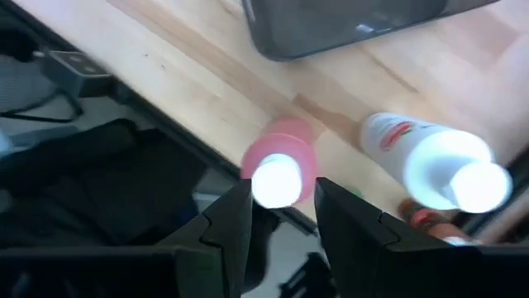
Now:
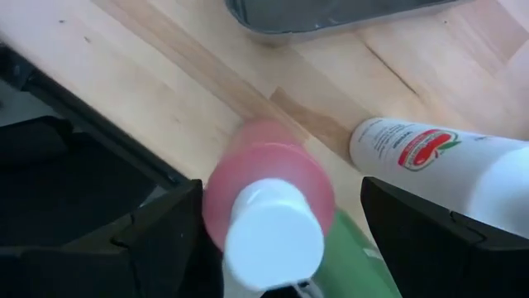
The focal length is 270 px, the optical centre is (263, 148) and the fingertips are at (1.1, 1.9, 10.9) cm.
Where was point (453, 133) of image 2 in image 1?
[413, 124]
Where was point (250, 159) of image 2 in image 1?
[267, 145]
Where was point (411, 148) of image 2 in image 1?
[387, 136]
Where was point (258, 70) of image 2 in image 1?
[283, 81]
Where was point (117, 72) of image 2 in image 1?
[182, 88]
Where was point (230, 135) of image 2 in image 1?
[262, 129]
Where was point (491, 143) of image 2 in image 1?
[427, 130]
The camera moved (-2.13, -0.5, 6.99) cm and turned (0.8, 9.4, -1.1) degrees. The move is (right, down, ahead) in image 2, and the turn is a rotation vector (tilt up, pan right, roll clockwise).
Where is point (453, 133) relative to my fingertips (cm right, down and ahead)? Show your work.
Match in image 1: (413, 124)
Lens distortion: small
With the camera's turn undone = (413, 124) rotated by (-0.8, -9.4, 1.1) degrees = (360, 132)
Parallax in x = 360 - 453 = -93 px
Pixels from centre = 360 - 263 = 97 px
Depth = (focal length · move right - pixels from centre · move ahead) / parallax = (270 · (-2.13) - 97 · 6.99) / (-93) = (-575.1 - 678.03) / (-93) = -1253.13 / (-93) = 13.5 cm
Right of the camera = (x - centre x) · depth / focal length = (453 - 263) · 13.5 / 270 = 9.5 cm
Down from the camera = (y - centre y) · depth / focal length = (133 - 148) · 13.5 / 270 = -0.8 cm
Offset = (right, down, depth) - fingertips = (9.5, -0.8, 13.5) - (1.1, 1.9, 10.9) = (8.4, -2.7, 2.6) cm
Would closing now pinch that exact spot? no
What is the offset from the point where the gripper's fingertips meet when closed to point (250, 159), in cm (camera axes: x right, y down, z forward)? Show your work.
Match in image 1: (267, 145)
Lens distortion: small
With the camera's turn undone = (267, 145) rotated by (-0.8, -9.4, 1.1) degrees = (222, 148)
Parallax in x = 222 - 250 = -28 px
Pixels from centre = 222 - 263 = -41 px
Depth = (focal length · move right - pixels from centre · move ahead) / parallax = (270 · (-2.13) - (-41) · 6.99) / (-28) = (-575.1 - (-286.59)) / (-28) = -288.51 / (-28) = 10.3 cm
Right of the camera = (x - centre x) · depth / focal length = (250 - 263) · 10.3 / 270 = -0.5 cm
Down from the camera = (y - centre y) · depth / focal length = (159 - 148) · 10.3 / 270 = 0.4 cm
Offset = (right, down, depth) - fingertips = (-0.5, 0.4, 10.3) - (1.1, 1.9, 10.9) = (-1.6, -1.5, -0.6) cm
Would closing now pinch that exact spot? maybe
